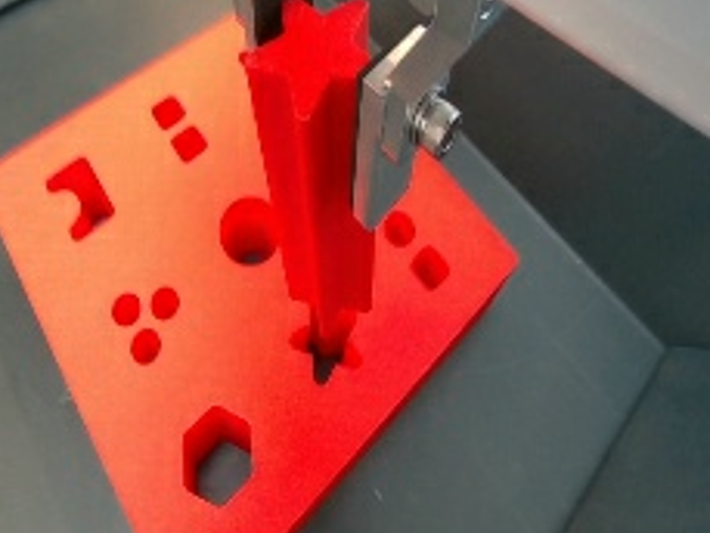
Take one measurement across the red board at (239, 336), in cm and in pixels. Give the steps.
True size ≈ 24.0 cm
Endpoints: (24, 147), (364, 446)
Size in pixels = √((364 − 24)² + (446 − 147)²) = 453 px
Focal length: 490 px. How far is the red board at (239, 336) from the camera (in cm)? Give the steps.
Depth = focal length × true size ÷ size in pixels = 490 × 24.0 ÷ 453 = 26.0 cm
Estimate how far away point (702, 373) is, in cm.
29.5
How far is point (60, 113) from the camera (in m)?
0.371
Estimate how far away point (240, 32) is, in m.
0.347
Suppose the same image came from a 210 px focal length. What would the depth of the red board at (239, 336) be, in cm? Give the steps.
Depth = focal length × true size ÷ size in pixels = 210 × 24.0 ÷ 453 = 11.1 cm
